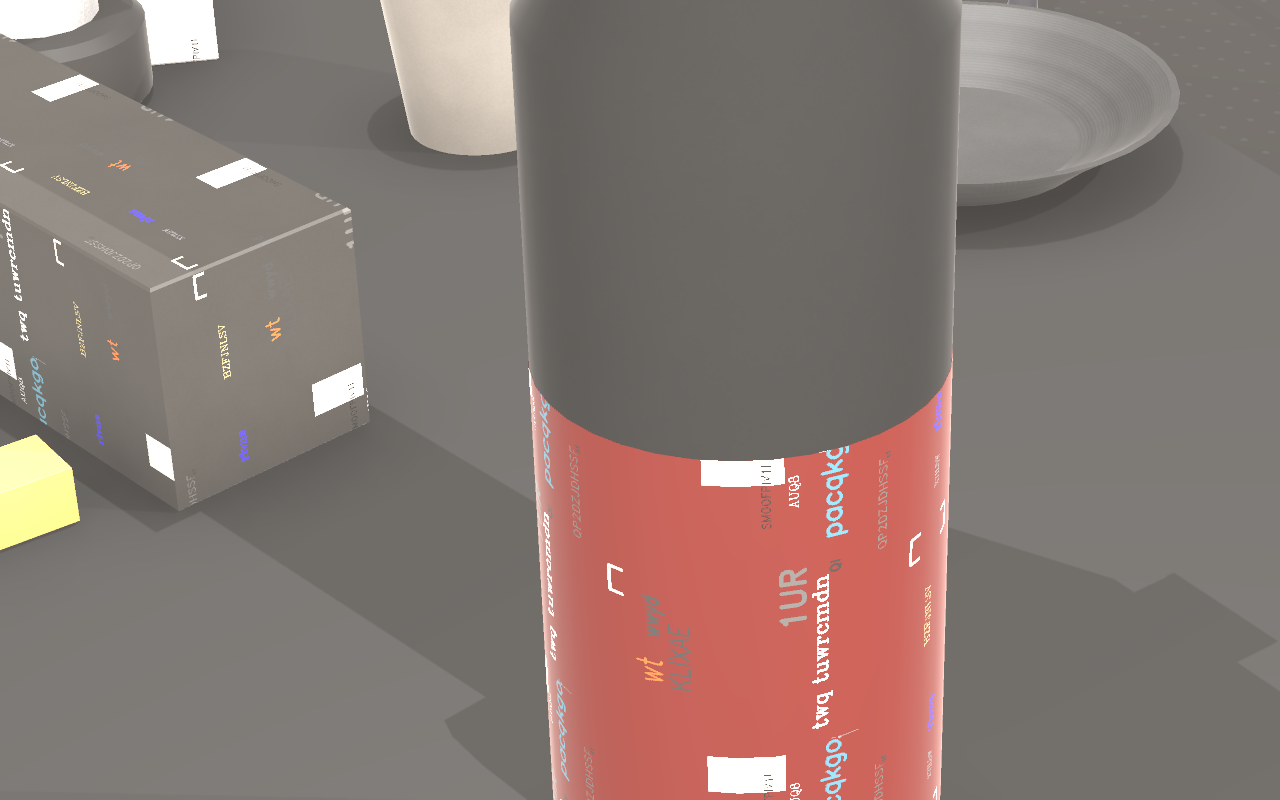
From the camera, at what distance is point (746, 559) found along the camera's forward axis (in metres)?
0.575

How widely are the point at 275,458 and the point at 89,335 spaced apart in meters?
0.066

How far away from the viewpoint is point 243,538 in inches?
32.70

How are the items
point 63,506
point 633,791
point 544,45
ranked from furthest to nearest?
point 63,506 > point 633,791 > point 544,45

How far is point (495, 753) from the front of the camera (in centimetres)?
74.0

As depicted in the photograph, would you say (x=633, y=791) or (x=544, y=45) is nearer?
(x=544, y=45)

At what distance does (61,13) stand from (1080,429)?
42.3 cm

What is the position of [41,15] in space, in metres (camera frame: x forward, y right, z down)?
(1.058, -0.219, -0.141)

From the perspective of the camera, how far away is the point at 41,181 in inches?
34.18

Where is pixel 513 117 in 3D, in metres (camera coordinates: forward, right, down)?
(1.040, -0.045, -0.102)

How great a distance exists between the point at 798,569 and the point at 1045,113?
0.508 m

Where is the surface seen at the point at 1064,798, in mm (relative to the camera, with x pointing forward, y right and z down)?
(717, 105, 99)

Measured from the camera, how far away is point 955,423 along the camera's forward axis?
0.874m

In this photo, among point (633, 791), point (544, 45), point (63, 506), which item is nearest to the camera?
point (544, 45)

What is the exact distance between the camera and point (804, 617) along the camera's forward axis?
0.584 meters

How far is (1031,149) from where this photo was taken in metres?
1.027

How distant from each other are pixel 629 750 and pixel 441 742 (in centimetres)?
14.5

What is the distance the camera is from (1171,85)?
1.023 metres

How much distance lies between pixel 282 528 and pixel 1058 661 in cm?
22.7

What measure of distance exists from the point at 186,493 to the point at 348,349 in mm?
66

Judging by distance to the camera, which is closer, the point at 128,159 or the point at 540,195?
the point at 540,195

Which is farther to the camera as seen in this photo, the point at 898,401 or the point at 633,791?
the point at 633,791

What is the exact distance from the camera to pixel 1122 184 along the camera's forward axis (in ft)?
3.313
